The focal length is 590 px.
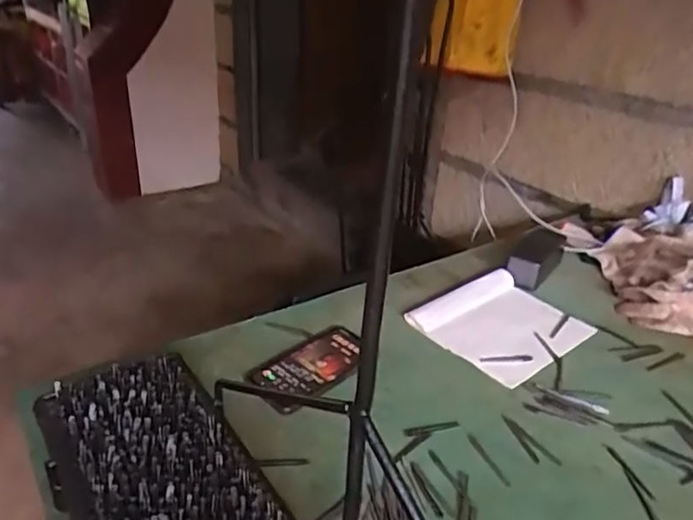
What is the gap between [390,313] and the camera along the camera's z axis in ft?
2.615

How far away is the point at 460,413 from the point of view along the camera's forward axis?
65.6 centimetres

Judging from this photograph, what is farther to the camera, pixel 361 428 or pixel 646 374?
pixel 646 374

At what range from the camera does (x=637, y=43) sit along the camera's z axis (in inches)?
41.82

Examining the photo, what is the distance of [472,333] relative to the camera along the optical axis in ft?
2.590

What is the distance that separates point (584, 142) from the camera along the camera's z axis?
1.168m

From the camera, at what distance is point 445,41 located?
4.128ft

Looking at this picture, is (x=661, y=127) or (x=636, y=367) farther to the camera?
(x=661, y=127)

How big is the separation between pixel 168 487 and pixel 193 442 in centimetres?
4.8

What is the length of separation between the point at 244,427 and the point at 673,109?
93.4 cm

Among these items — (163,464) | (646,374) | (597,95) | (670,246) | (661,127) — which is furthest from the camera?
(597,95)

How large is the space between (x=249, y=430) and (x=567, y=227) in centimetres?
67.4

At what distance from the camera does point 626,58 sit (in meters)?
1.094

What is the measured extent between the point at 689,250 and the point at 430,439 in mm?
584

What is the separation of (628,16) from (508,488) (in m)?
0.834

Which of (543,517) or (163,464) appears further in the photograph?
(543,517)

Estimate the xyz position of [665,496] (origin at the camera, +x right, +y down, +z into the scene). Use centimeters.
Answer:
(30.6, 22.8, 58.3)

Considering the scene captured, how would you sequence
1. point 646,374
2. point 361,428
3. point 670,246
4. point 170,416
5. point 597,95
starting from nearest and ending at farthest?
point 361,428 → point 170,416 → point 646,374 → point 670,246 → point 597,95

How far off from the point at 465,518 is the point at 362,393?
0.288 metres

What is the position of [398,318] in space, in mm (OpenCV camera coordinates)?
(69, 80, 797)

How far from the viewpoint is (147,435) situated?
1.603 feet

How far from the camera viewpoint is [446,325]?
2.639ft

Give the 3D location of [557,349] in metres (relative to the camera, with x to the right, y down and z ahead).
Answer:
(0.275, 0.118, 0.783)
